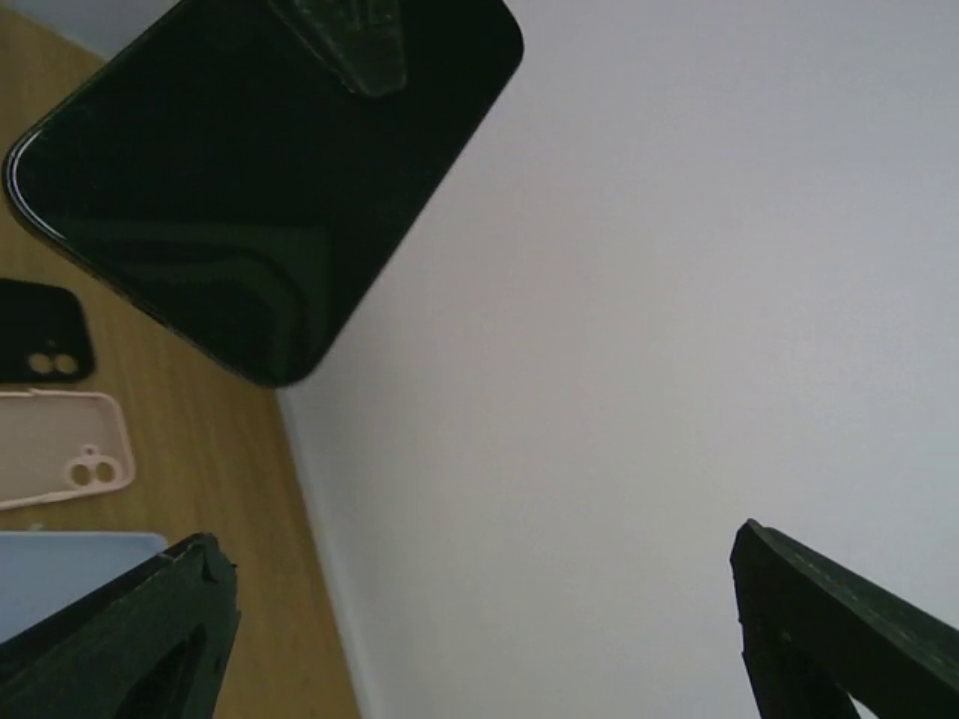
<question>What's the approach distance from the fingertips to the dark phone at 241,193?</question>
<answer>2.4 in</answer>
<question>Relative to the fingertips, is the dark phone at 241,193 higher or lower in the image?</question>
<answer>Higher</answer>
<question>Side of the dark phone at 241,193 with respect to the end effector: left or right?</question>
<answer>Left</answer>
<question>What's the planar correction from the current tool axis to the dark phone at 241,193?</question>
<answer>Left: 2.1 in, up: 1.9 in</answer>
